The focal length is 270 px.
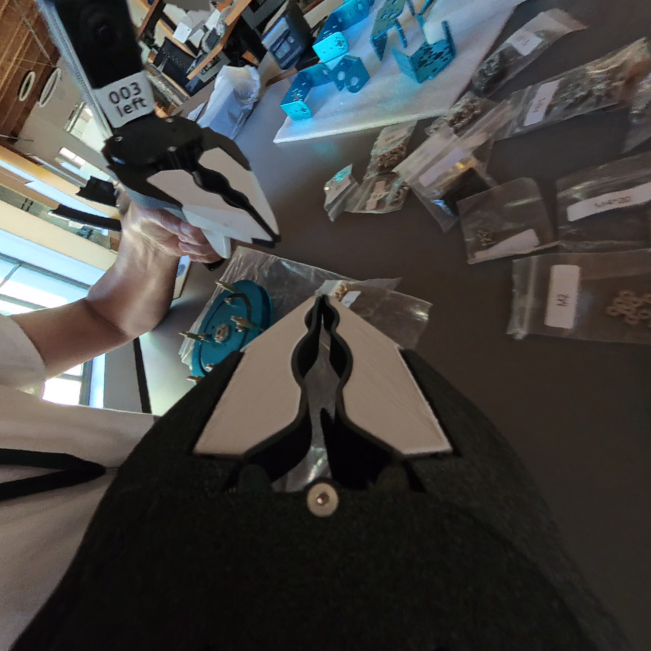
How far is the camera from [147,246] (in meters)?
0.344

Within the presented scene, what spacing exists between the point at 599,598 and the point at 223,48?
322.3 cm

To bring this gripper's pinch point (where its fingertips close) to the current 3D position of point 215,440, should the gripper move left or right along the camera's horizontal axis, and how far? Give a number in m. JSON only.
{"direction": "left", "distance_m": 0.026}

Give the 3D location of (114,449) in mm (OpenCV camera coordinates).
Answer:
(-233, 136, 302)

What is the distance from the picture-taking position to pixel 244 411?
0.241ft

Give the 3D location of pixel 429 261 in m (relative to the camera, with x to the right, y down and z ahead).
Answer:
(0.070, -0.043, 0.184)

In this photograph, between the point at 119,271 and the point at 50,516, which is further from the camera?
the point at 119,271

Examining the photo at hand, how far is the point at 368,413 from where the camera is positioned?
0.239 feet

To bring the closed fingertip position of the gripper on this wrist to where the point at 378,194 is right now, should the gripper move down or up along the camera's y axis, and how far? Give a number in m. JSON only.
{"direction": "up", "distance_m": 0.100}

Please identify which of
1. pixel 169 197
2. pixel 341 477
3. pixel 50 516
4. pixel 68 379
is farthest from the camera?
pixel 68 379

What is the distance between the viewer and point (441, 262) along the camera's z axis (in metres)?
0.178

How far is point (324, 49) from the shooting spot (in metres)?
0.391

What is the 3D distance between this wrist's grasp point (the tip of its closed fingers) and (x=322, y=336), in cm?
7.3

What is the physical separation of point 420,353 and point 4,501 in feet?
1.130

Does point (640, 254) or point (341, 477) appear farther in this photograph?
point (341, 477)

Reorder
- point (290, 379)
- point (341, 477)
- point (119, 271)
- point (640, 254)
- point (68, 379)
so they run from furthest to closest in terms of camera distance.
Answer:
point (68, 379) > point (119, 271) > point (341, 477) > point (640, 254) > point (290, 379)

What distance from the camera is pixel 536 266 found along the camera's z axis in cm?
13.8

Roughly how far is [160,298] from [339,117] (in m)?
0.354

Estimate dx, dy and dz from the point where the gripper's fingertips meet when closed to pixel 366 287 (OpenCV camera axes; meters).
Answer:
(0.032, -0.014, 0.059)

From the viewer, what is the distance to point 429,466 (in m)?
0.061

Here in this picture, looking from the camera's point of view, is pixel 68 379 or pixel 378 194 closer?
pixel 378 194

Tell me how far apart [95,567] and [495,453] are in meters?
0.081

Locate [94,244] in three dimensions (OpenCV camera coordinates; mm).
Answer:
(-3429, -1200, 4053)

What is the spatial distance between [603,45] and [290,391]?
26.5cm

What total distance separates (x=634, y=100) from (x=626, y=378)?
0.472ft

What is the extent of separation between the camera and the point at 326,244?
0.262 meters

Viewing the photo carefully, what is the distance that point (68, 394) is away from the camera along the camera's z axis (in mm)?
2321
